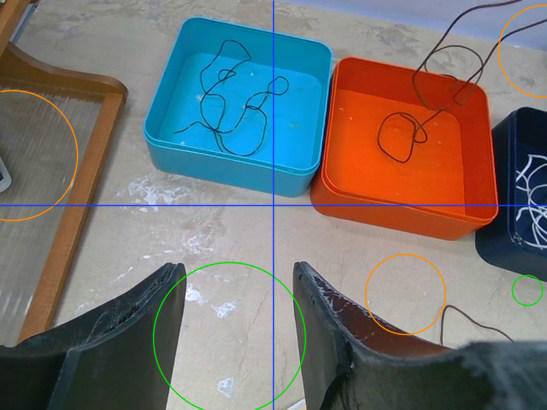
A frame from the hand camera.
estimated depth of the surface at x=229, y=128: 17.4 inches
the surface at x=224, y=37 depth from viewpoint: 17.9 inches
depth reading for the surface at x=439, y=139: 18.8 inches
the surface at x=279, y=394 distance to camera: 13.2 inches
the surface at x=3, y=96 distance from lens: 16.5 inches
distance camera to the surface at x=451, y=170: 18.1 inches
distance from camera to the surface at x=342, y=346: 2.7 inches
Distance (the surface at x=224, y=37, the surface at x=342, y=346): 18.0 inches
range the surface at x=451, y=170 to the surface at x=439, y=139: 1.8 inches
